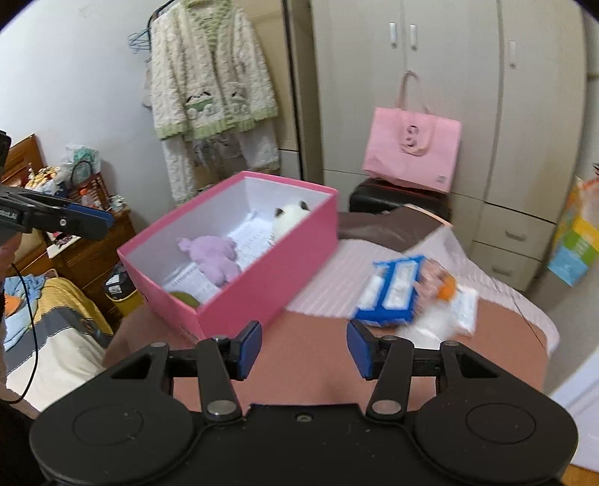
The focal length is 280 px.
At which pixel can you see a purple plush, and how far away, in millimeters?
[213, 256], 431 millimeters

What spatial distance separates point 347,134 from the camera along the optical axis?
103.2 cm

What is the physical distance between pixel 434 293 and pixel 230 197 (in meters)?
0.387

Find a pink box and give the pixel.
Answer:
(262, 284)

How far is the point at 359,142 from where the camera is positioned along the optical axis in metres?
1.025

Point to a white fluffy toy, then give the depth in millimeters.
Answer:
(434,325), 280 millimeters

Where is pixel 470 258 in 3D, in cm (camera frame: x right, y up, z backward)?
(73.2, 2.6, -107.0)

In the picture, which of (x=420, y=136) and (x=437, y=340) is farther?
(x=420, y=136)

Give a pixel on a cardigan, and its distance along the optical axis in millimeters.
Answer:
(210, 82), 894 millimeters

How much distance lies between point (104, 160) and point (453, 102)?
5.485 ft

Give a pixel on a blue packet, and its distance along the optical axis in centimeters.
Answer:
[393, 292], 35.0 centimeters

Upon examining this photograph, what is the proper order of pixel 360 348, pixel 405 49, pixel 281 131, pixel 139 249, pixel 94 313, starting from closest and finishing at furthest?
pixel 360 348 → pixel 139 249 → pixel 405 49 → pixel 94 313 → pixel 281 131

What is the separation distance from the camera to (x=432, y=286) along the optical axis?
12.06 inches

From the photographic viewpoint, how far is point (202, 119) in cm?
95.2

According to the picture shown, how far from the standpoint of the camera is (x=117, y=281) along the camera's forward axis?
1025 millimetres

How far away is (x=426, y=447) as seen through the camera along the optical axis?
0.134ft

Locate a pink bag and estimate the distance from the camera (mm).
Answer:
(412, 150), 830 mm

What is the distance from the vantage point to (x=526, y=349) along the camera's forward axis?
0.938 feet

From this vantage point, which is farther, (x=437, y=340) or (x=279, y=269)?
(x=279, y=269)

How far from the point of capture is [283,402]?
0.908 feet

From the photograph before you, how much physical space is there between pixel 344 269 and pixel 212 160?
1453 mm

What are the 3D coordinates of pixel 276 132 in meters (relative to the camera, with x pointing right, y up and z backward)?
(-0.138, 0.672, -1.309)

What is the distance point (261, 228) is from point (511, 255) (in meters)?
1.055
